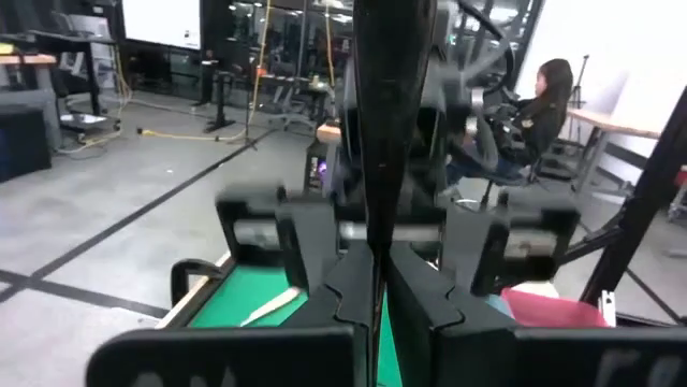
(1) Say which is nearer to the lens: the table @ (616,124) or pixel (225,281).
1. pixel (225,281)
2. the table @ (616,124)
Solution: 1
(2) Pixel (69,245) or pixel (155,122): which one is nearer the camera?
1. pixel (69,245)
2. pixel (155,122)
Solution: 1
(3) What is the depth value of pixel (192,201)?
1. 1.25 meters
2. 2.67 meters
3. 5.67 meters
4. 0.59 meters
Solution: 2
